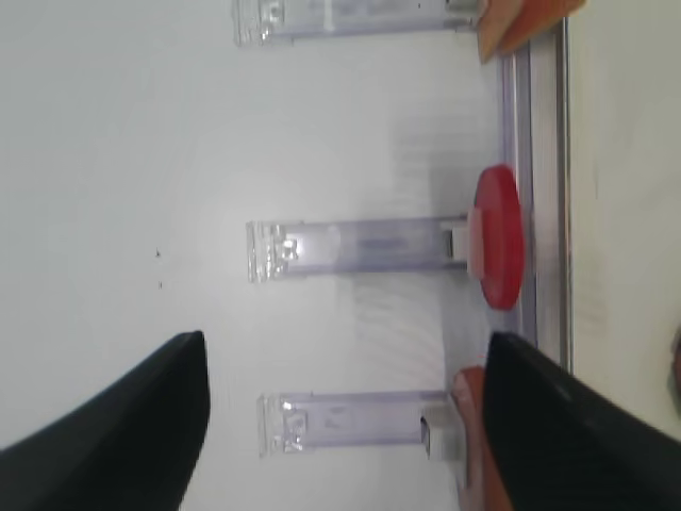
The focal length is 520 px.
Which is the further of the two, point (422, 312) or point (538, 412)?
point (422, 312)

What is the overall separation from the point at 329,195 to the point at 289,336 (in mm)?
98

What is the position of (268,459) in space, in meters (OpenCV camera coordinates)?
(-0.049, 0.153, 0.354)

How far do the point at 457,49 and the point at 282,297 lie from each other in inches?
7.77

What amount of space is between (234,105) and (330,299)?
0.468 ft

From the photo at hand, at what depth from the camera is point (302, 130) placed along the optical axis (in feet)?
1.12

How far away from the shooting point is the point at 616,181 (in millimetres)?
336

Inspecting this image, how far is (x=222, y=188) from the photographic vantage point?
0.35 m

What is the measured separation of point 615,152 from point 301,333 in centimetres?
23.4

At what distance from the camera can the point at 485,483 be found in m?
0.26

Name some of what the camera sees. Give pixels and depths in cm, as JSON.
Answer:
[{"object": "red tomato slice", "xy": [500, 250], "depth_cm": 27.1}]

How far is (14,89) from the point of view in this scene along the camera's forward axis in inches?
13.68

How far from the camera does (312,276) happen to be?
0.35 metres

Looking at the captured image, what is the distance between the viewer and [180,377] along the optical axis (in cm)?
10.1

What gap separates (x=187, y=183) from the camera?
0.35 metres

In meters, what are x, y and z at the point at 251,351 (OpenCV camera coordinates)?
(-0.060, 0.080, 0.351)

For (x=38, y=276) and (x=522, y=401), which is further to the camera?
(x=38, y=276)

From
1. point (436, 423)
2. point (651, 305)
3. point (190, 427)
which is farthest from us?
point (651, 305)
